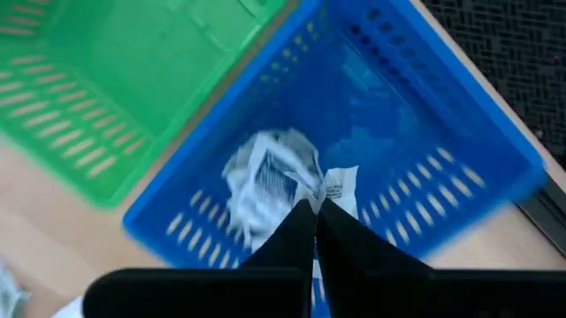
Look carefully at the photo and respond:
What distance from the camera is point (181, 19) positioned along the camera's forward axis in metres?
0.154

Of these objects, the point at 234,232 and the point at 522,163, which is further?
the point at 234,232

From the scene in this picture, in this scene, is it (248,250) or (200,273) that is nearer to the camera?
(200,273)

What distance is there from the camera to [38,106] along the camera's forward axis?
141 mm

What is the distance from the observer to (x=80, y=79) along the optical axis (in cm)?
16.8

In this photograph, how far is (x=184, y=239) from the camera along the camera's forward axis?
152 mm

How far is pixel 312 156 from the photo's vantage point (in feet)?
0.519

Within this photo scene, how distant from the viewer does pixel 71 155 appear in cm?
13.7

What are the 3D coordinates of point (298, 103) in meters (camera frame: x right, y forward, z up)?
(0.009, 0.163, 0.033)

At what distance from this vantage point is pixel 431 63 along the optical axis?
10.9 cm

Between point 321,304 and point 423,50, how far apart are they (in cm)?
13.0

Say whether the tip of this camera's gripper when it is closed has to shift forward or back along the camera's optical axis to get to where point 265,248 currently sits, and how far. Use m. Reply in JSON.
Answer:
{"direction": "back", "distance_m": 0.043}

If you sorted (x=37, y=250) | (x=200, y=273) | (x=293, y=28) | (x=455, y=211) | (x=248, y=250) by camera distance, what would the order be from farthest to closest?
1. (x=37, y=250)
2. (x=248, y=250)
3. (x=455, y=211)
4. (x=293, y=28)
5. (x=200, y=273)

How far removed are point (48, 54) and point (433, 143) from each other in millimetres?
226

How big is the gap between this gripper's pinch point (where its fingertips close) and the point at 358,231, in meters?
0.035

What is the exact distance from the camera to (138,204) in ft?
0.425

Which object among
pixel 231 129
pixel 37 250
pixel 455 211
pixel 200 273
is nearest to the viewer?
pixel 200 273

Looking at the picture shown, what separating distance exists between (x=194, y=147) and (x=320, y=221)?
0.062 m

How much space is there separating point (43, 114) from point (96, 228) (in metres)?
0.101

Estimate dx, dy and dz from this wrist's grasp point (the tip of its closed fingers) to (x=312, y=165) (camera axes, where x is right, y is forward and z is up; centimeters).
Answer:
(0.5, 4.5, 1.6)

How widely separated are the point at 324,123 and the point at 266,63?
6.8cm

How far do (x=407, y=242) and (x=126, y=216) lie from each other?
13.3 centimetres

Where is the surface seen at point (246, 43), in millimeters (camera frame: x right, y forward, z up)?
(-13, 104, 43)

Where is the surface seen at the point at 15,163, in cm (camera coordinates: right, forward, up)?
(-18.4, 19.5, -0.2)

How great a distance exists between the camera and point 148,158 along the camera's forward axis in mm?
121

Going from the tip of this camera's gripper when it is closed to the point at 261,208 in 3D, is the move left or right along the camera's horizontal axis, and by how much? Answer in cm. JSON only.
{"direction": "left", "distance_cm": 2.2}

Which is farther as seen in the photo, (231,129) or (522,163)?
(231,129)
